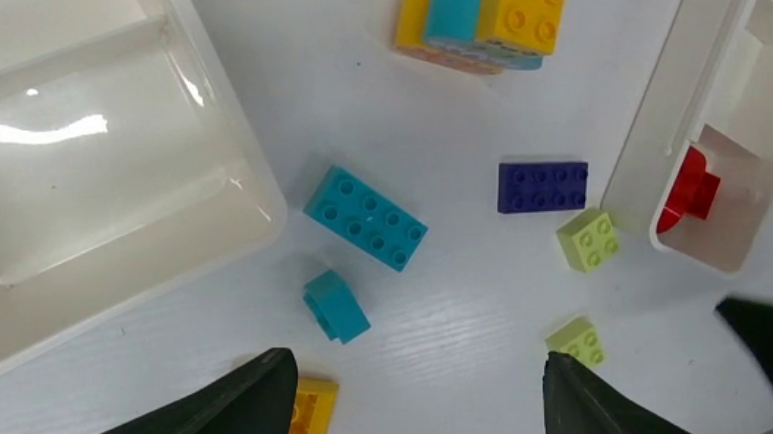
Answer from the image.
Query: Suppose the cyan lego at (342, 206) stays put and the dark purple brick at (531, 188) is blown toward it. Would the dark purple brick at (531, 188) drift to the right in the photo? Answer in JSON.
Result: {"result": "no"}
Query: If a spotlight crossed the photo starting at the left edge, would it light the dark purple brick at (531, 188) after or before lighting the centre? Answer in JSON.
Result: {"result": "after"}
